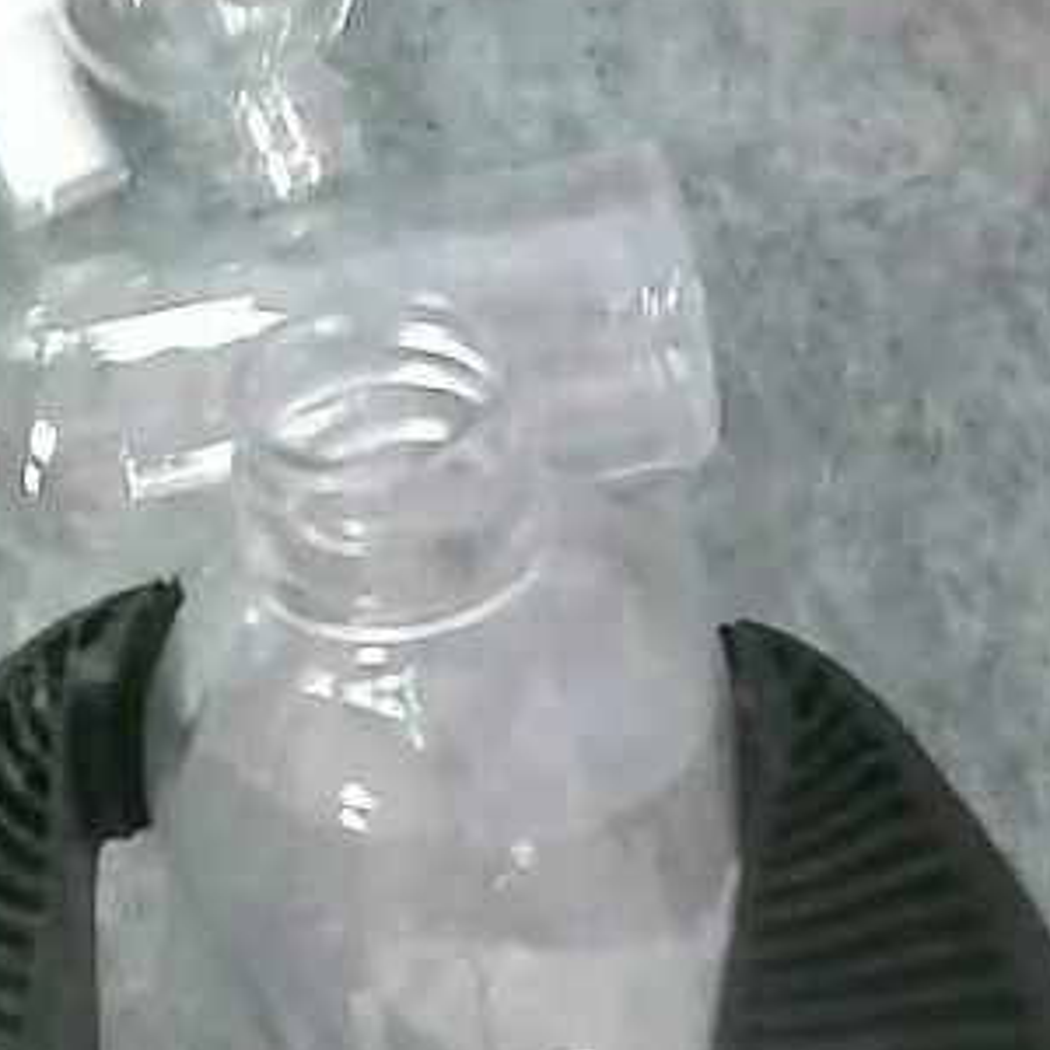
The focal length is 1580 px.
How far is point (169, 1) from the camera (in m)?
0.230
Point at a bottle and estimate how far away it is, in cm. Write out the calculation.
Location: (442, 733)
Edges: (152, 770), (729, 770)
Span in pixels = 729 - 152 = 577 px
Physical span ≈ 4.4 cm
Distance = focal length * physical span / span in pixels = 1580 * 4.4 / 577 = 12.0 cm
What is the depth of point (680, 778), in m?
0.116
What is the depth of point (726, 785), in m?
0.116
